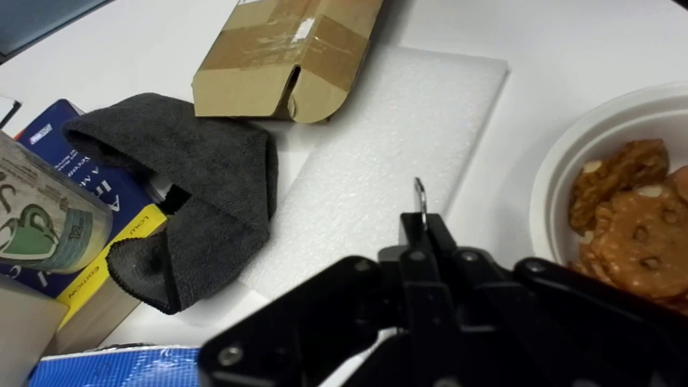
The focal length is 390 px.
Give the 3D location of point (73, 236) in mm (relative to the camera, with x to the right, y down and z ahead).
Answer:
(-184, 28, 265)

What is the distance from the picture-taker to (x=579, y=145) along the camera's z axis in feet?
0.668

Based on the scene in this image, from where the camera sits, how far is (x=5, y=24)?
2115 mm

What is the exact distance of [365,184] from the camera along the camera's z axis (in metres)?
0.284

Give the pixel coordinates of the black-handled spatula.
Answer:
(422,201)

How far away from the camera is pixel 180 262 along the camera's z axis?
0.255 metres

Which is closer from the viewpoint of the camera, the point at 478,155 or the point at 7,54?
the point at 478,155

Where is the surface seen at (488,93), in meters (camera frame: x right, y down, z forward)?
(0.105, -0.076, 0.293)

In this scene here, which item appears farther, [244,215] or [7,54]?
[7,54]

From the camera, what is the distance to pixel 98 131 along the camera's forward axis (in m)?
0.291

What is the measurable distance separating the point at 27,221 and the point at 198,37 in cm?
30.0

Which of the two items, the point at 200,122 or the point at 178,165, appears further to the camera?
the point at 200,122

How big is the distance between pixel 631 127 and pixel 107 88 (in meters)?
0.515

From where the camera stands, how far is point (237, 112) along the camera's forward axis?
307 millimetres

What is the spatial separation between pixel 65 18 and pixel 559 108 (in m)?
2.680

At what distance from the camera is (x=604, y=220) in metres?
0.207

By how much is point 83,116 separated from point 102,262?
114mm

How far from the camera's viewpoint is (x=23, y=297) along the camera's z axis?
24.4cm
